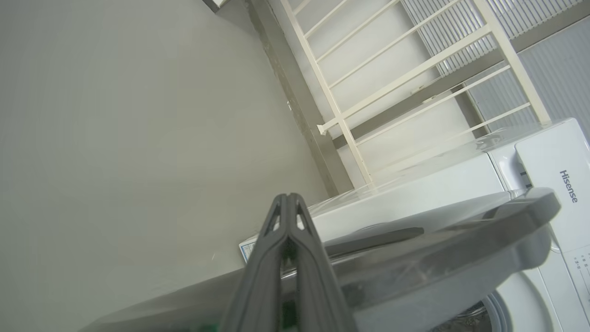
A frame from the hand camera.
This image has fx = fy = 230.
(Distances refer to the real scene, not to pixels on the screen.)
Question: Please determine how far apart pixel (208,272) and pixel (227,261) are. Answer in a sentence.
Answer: The estimated distance from pixel (227,261) to pixel (208,272) is 0.065 meters.

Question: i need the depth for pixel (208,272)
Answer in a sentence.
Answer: In this image, the depth of pixel (208,272) is roughly 0.662 meters.

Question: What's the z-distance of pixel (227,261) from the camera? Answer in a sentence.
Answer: The scene depth at pixel (227,261) is 0.709 meters.

